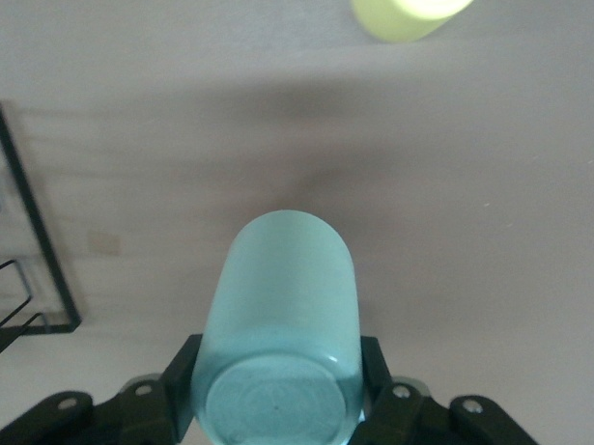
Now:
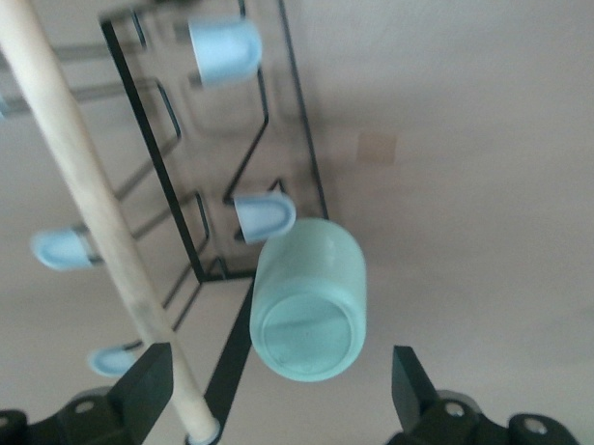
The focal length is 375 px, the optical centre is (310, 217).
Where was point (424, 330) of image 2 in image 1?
hidden
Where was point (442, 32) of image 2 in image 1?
[145, 164]
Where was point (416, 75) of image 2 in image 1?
[129, 193]
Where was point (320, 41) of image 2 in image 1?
[43, 156]
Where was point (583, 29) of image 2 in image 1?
[254, 178]
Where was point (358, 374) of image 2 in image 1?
hidden
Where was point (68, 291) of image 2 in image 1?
out of view
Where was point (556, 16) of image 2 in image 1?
[233, 166]
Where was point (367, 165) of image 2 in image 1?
[97, 255]
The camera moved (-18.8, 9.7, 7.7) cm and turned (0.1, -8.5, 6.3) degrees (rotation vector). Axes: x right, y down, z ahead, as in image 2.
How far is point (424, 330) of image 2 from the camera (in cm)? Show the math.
Same point in image 1: hidden, so can't triangulate
Depth by eye ≈ 36.2 cm
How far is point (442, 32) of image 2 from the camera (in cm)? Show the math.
Same point in image 1: (145, 164)
Lens distortion: small
With the camera's turn undone = (145, 164) rotated by (-0.1, 8.5, -6.3) degrees = (203, 182)
Disparity in x = 203 - 442 = -239 px
Pixels from centre = 203 - 310 = -107 px
Depth = (focal length · move right - pixels from centre · move ahead) / disparity = (375 · (-18.8) - (-107) · 7.7) / (-239) = (-7050 - (-823.9)) / (-239) = -6226.1 / (-239) = 26.1 cm
